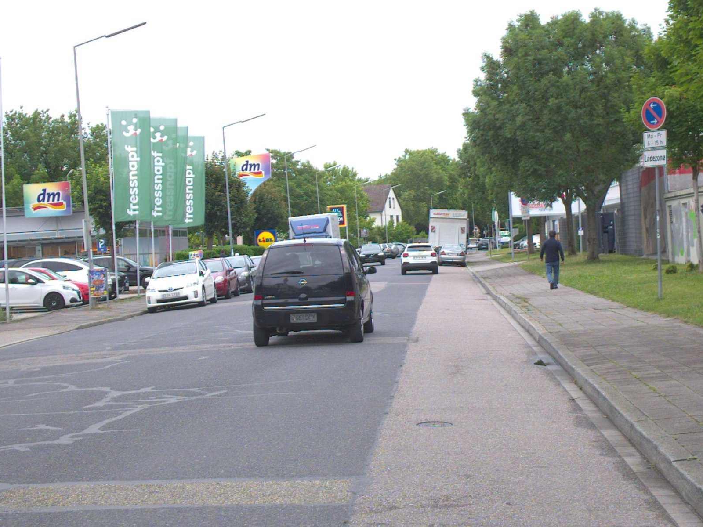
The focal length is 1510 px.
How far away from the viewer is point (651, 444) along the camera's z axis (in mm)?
10900

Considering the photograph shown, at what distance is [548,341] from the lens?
23028 mm

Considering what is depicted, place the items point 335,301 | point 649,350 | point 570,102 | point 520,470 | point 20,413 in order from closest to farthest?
point 520,470 → point 20,413 → point 649,350 → point 335,301 → point 570,102

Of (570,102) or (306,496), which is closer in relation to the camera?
(306,496)

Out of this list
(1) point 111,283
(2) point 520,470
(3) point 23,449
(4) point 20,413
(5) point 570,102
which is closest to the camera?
(2) point 520,470

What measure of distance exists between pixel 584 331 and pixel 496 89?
40.1 meters

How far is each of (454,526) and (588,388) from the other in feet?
26.4

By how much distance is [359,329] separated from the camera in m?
22.5

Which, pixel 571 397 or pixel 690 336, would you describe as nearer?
pixel 571 397

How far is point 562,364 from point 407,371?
2.24 metres

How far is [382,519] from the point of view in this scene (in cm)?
821

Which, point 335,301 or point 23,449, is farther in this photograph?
point 335,301

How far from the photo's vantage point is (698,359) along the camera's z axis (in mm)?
16372

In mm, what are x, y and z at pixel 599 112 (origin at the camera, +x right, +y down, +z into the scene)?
(9531, -5782, 57887)

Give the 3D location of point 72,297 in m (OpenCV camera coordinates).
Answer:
(-9.05, 1.10, 48.89)

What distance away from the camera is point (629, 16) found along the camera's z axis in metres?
60.9

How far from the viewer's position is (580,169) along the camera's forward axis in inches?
2452

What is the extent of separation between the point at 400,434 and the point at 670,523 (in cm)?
382

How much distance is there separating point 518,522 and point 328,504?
1174 mm

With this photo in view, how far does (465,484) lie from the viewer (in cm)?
937

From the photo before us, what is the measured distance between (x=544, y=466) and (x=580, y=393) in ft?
16.5

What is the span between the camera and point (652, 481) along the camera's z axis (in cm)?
972

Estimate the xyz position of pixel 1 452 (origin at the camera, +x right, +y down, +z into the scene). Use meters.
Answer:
(-2.69, 1.44, 11.56)
